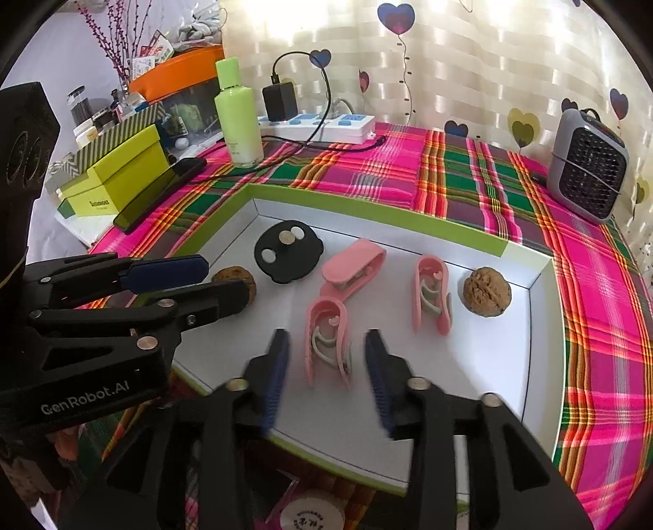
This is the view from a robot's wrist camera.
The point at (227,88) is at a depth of 22.6cm.
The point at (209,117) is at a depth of 43.2cm.
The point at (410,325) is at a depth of 13.9cm.
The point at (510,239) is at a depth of 17.2cm.
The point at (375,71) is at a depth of 33.3cm.
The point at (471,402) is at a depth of 6.7cm.
